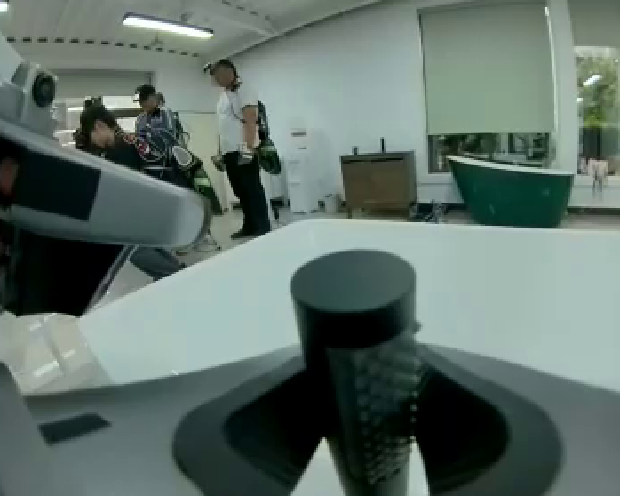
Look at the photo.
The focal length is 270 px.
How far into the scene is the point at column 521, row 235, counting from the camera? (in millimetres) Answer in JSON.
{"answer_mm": 540}
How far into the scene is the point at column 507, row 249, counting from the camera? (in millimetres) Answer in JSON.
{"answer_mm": 565}
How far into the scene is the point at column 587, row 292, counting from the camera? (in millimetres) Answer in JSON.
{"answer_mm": 443}
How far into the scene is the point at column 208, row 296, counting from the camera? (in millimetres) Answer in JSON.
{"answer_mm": 603}
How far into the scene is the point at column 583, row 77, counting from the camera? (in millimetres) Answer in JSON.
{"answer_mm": 1593}
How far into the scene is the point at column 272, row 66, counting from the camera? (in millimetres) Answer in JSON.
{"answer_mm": 3640}
